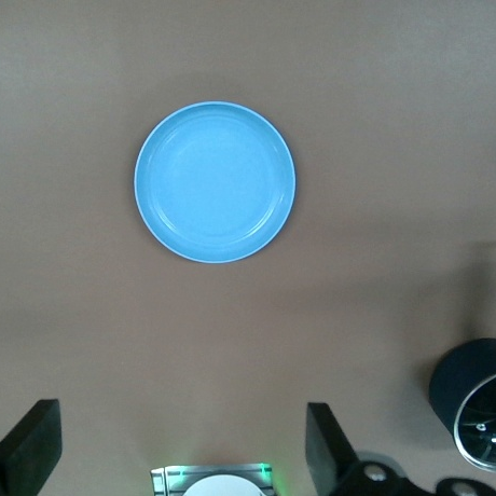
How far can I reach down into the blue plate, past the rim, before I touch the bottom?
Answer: 12 mm
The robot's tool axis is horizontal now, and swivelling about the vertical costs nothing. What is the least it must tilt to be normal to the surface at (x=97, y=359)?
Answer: 90 degrees
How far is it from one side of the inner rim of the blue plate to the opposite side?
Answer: 188 mm
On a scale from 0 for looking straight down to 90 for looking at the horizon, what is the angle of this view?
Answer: 16 degrees
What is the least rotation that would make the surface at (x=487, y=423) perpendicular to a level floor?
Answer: 81 degrees
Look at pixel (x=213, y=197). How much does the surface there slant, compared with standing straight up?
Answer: 89 degrees
